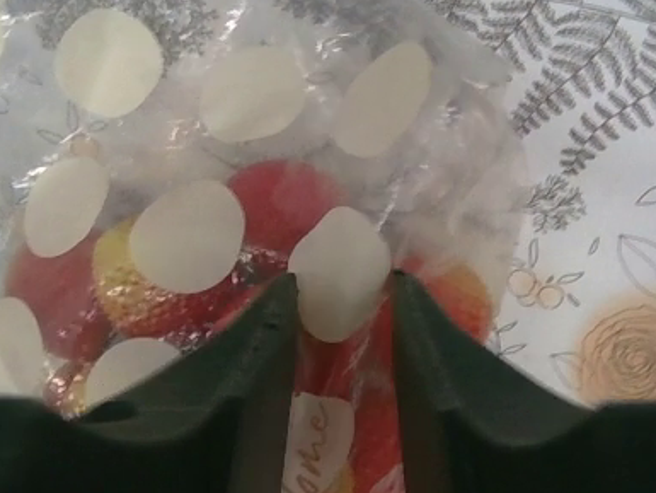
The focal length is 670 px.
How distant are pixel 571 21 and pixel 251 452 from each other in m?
0.16

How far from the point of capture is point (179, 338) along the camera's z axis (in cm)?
15.9

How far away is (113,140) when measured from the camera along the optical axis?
0.18m

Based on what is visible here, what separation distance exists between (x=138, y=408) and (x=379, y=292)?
8.5 centimetres

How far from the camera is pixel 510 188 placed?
0.677 ft

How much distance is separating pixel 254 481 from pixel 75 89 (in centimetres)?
13.6

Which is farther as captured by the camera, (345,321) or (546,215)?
(546,215)

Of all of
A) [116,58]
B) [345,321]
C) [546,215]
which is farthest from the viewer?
[546,215]

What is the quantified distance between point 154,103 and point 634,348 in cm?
16.9

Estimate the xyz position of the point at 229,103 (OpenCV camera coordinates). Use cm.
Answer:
(-2.6, -3.7, 17.3)

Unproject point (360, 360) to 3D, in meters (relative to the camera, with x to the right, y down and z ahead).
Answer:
(0.007, 0.026, 0.155)

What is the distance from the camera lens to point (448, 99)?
0.19 metres

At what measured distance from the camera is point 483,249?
0.20m

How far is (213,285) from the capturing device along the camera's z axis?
0.16 m

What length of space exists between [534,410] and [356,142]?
4.17 inches

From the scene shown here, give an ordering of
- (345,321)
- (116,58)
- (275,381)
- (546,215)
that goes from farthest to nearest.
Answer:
(546,215) > (116,58) > (345,321) > (275,381)

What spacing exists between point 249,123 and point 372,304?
0.185 ft

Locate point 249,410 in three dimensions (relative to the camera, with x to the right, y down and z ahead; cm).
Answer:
(-0.9, 1.9, 8.2)

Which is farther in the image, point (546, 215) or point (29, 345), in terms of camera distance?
point (546, 215)

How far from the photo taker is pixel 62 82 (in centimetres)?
18.7

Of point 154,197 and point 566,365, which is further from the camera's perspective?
point 566,365

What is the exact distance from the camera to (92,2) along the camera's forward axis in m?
0.20

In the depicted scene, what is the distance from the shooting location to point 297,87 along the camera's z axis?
17.2 cm
